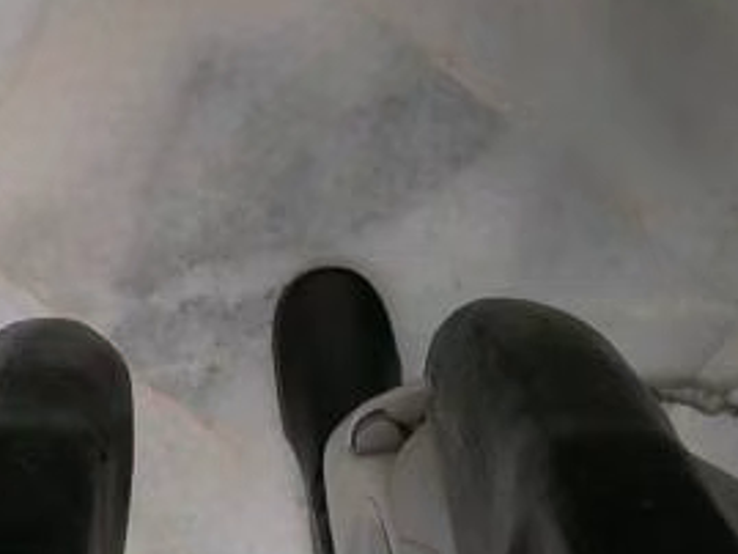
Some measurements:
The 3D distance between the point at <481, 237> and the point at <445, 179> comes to 4cm.
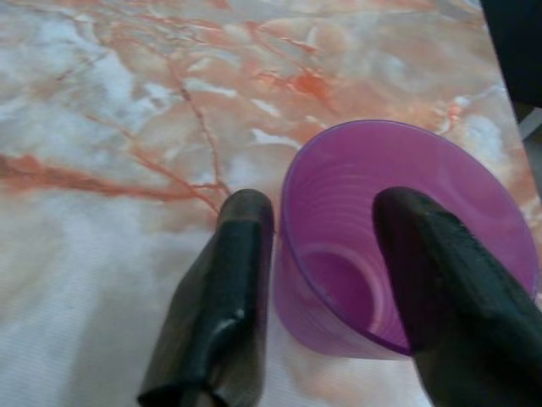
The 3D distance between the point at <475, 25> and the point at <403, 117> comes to 20cm.
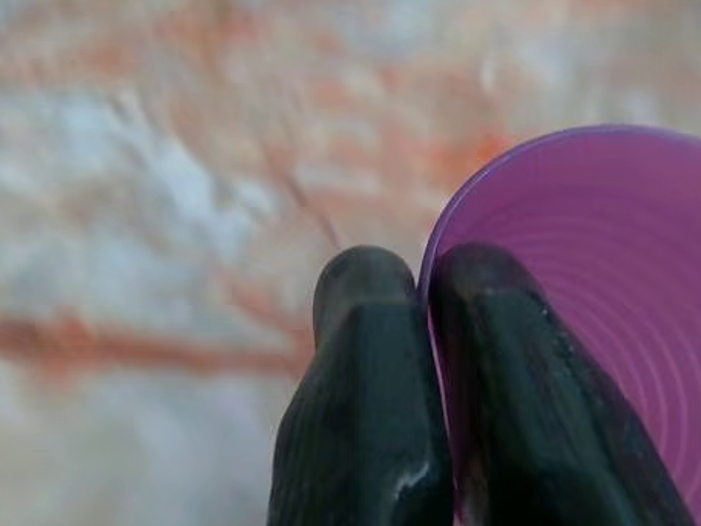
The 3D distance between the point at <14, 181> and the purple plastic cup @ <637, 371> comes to 25cm.
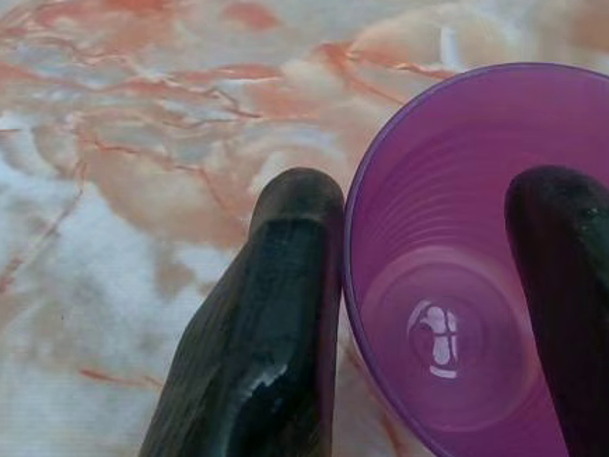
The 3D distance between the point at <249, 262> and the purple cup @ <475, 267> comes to 10cm.
